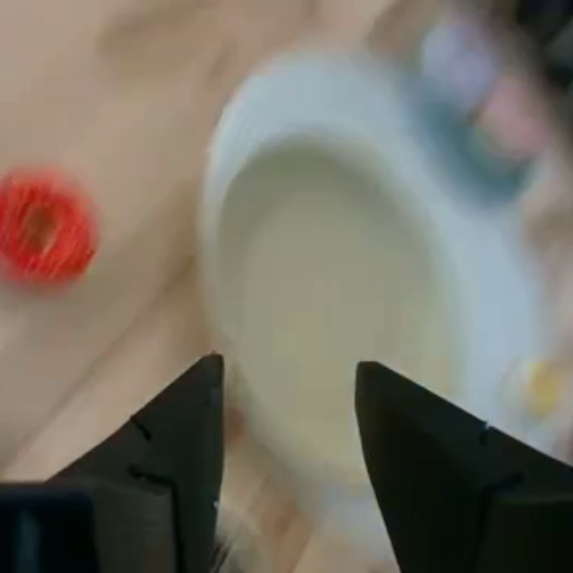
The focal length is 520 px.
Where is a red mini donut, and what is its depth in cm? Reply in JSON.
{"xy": [35, 228], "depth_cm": 19.6}
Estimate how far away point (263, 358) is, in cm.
23.9
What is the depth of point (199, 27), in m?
0.27
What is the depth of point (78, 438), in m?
0.19
